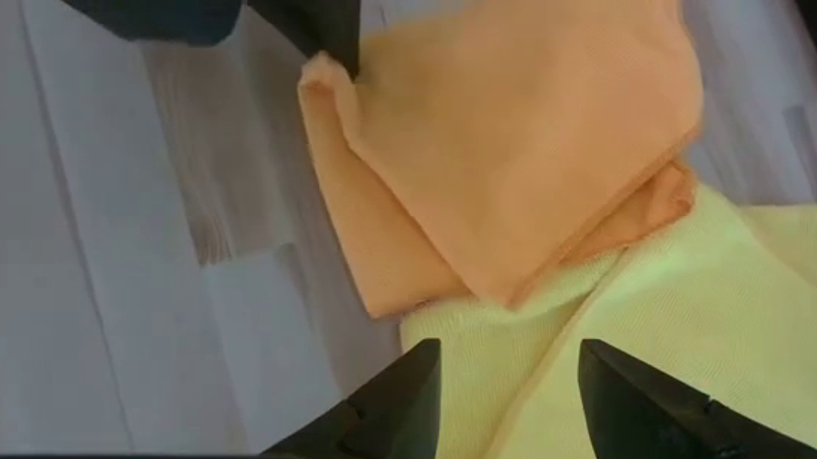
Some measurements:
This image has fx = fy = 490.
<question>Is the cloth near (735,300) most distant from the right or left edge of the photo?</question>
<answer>left</answer>
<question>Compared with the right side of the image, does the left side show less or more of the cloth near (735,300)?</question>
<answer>less</answer>
